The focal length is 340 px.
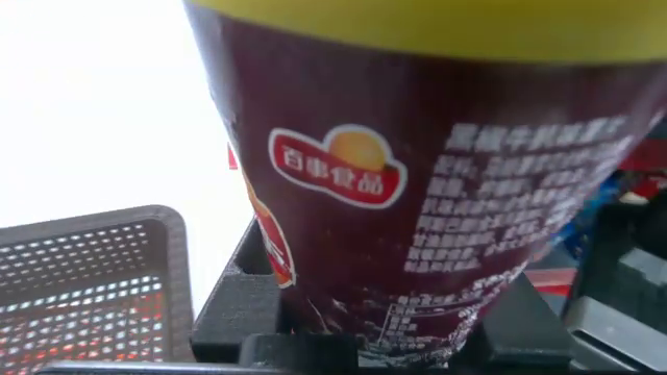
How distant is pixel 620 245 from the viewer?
0.436 meters
